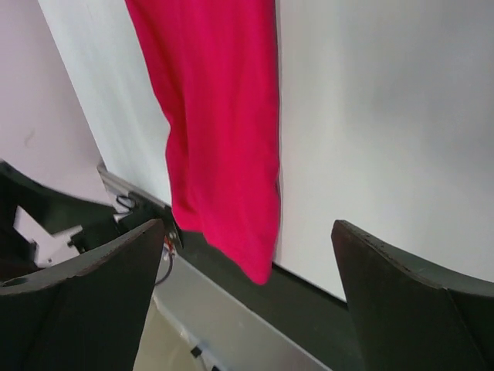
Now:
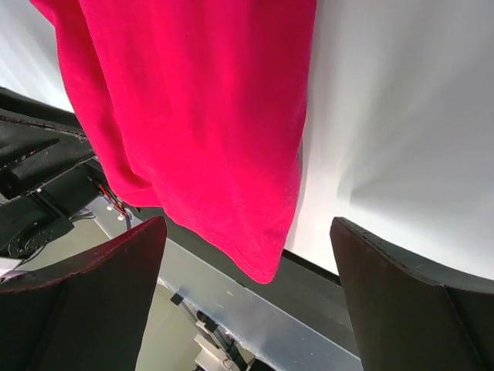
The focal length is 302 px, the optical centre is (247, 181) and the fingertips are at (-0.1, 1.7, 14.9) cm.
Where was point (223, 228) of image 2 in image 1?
[236, 239]
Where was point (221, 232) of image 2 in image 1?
[236, 243]
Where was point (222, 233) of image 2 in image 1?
[236, 244]
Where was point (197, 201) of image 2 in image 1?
[222, 214]
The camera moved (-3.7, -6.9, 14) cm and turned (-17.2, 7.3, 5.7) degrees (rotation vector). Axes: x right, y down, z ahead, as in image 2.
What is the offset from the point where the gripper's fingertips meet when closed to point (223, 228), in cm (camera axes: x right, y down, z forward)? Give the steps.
In image 1: (236, 239)
Lens distortion: small
Corrected for the turn = (236, 239) rotated by (17.2, -7.3, -5.7) degrees = (199, 150)
Disparity in y = 150 - 228 = -78 px
Pixels from centre = 150 - 181 = -31 px
Depth = (focal length · move down - pixels from centre · move ahead) / disparity = (302 · (-6.9) - (-31) · 14) / (-78) = (-2083.8 - (-434)) / (-78) = -1649.8 / (-78) = 21.2 cm
Right of the camera = (x - centre x) · depth / focal length = (223 - 247) · 21.2 / 302 = -1.7 cm
Down from the camera = (y - centre y) · depth / focal length = (228 - 181) · 21.2 / 302 = 3.3 cm
From the fingertips = (right, down, depth) - fingertips = (-1.7, 3.3, 21.2) - (-0.1, 1.7, 14.9) = (-1.6, 1.6, 6.3) cm
Between the fingers? no
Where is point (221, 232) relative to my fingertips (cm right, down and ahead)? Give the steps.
In image 1: (236, 243)
Lens distortion: small
Corrected for the turn = (236, 243) rotated by (17.2, -7.3, -5.7) degrees = (199, 154)
Disparity in y = 154 - 232 = -78 px
Pixels from centre = 154 - 181 = -27 px
Depth = (focal length · move down - pixels from centre · move ahead) / disparity = (302 · (-6.9) - (-27) · 14) / (-78) = (-2083.8 - (-378)) / (-78) = -1705.8 / (-78) = 21.9 cm
Right of the camera = (x - centre x) · depth / focal length = (221 - 247) · 21.9 / 302 = -1.9 cm
Down from the camera = (y - centre y) · depth / focal length = (232 - 181) · 21.9 / 302 = 3.7 cm
From the fingertips = (right, down, depth) - fingertips = (-1.9, 3.7, 21.9) - (-0.1, 1.7, 14.9) = (-1.8, 2.0, 7.0) cm
Between the fingers? no
